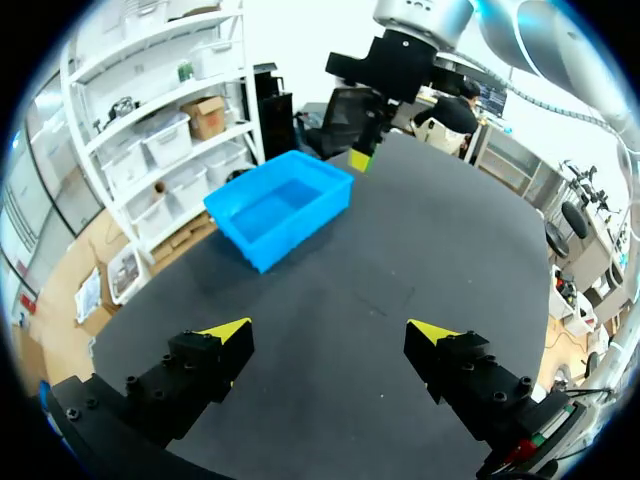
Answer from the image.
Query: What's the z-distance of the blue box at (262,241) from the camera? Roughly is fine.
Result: About 272 mm.
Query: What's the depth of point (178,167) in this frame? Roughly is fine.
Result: About 1142 mm.
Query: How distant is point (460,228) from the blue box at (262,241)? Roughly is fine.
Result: About 398 mm.
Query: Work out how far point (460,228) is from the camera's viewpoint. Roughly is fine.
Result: About 397 mm.
